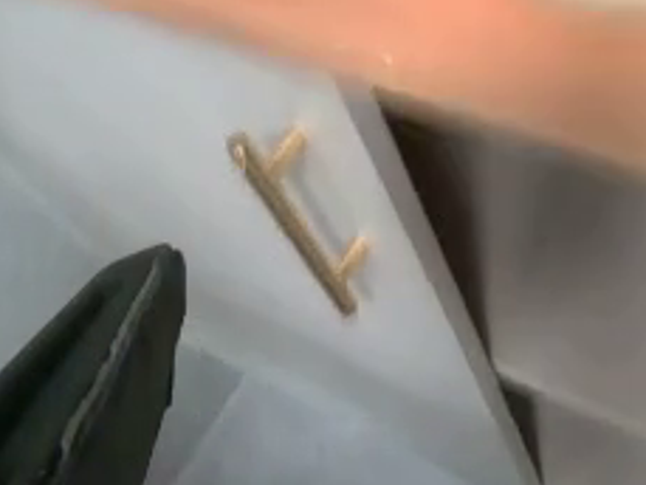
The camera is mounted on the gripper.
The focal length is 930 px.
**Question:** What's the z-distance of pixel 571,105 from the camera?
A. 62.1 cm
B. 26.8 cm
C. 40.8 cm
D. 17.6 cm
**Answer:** B

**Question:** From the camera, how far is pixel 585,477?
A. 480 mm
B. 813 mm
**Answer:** B

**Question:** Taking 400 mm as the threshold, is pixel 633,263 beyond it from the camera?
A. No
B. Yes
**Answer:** B

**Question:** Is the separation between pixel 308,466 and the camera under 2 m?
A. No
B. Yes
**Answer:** B

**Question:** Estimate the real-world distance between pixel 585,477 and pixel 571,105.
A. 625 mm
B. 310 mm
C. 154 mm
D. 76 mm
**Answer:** A

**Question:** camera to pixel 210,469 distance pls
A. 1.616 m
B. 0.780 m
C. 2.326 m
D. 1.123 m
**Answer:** D

